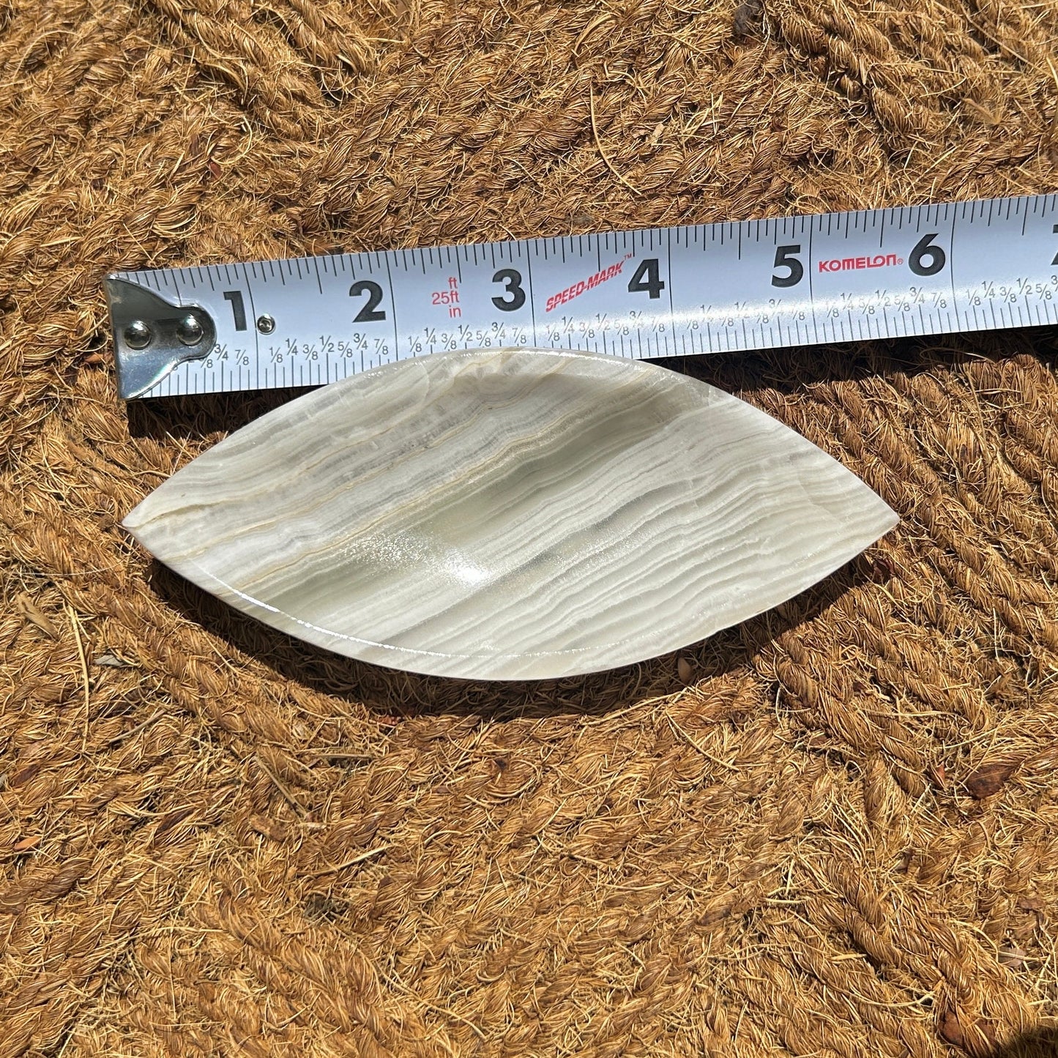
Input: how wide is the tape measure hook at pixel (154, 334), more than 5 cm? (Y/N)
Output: N
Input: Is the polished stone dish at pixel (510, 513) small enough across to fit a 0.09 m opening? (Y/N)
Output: Y
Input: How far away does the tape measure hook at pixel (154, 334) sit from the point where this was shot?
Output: 16.7 cm
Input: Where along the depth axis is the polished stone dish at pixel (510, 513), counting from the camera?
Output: 17.0 cm
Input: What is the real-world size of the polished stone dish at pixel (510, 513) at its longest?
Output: 13.7 cm
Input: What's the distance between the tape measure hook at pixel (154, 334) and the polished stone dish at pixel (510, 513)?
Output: 7.2 cm
